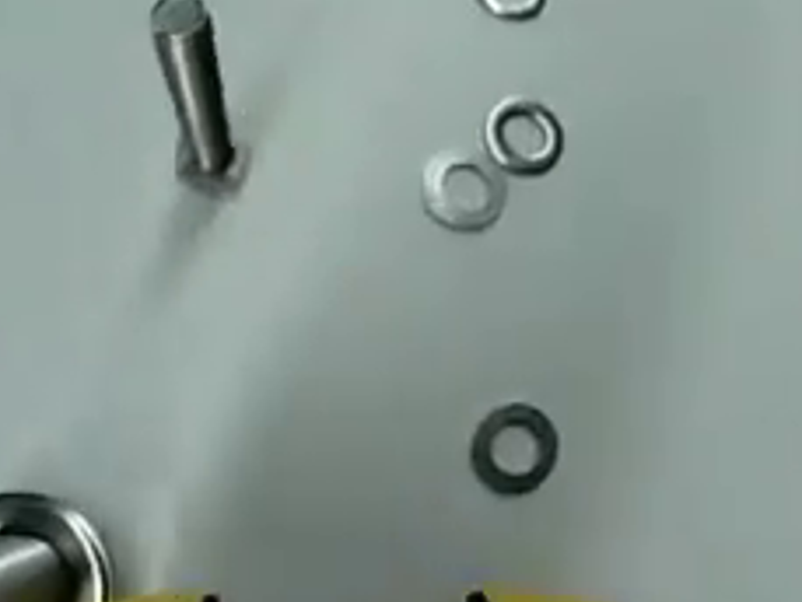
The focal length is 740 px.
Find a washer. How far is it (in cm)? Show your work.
Location: (516, 418)
Endpoints: (482, 482), (546, 417)
Apparent size = √((546 − 482)² + (482 − 417)²) = 91 px
Physical size ≈ 2.0 cm
Distance from the camera = focal length × physical size ÷ apparent size = 740 × 2.0 ÷ 91 = 16.3 cm
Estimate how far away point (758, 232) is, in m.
0.17
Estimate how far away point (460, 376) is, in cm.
15.7
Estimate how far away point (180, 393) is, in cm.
15.4
